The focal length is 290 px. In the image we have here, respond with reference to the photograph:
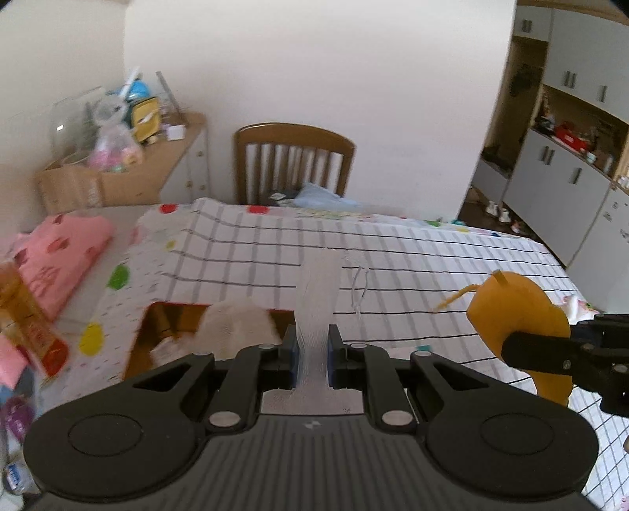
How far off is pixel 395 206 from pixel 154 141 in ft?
3.596

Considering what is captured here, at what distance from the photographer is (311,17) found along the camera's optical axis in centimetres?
79.6

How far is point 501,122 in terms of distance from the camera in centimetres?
241.4

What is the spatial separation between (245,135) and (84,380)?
97.0 centimetres

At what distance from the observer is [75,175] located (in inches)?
18.24

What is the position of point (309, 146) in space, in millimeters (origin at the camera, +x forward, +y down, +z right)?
(1039, -430, -9)

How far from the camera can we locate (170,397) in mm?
62

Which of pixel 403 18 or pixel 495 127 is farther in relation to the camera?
pixel 495 127

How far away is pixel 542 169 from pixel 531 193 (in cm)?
24.8

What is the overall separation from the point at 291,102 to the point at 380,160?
0.462 meters

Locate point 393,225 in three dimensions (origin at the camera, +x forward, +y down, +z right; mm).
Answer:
(594, -75, 168)

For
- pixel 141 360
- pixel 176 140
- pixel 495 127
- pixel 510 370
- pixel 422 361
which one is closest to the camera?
pixel 422 361

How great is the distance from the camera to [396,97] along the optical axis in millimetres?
1037

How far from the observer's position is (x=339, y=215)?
1.960 ft

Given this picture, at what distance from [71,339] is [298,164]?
3.287 ft

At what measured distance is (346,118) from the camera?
108.6 cm

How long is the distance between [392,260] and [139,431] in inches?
19.52

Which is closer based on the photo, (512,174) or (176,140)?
(176,140)

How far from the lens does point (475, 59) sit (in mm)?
914

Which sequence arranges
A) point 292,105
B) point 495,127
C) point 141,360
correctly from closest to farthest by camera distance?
point 141,360, point 292,105, point 495,127

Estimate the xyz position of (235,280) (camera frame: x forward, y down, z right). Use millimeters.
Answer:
(422, 28, -113)

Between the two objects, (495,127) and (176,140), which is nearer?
(176,140)

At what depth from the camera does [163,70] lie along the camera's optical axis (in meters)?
0.835
